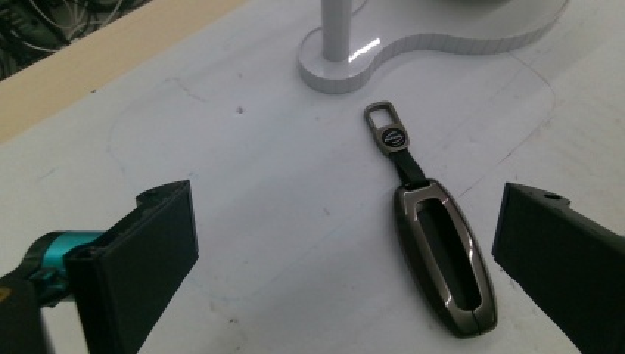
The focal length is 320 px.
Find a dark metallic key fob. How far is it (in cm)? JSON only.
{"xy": [437, 241], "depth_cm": 17.9}
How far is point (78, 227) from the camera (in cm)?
21.0
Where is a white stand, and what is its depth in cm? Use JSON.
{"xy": [391, 27], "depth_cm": 24.6}
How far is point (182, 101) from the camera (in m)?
0.245
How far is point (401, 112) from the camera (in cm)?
23.3
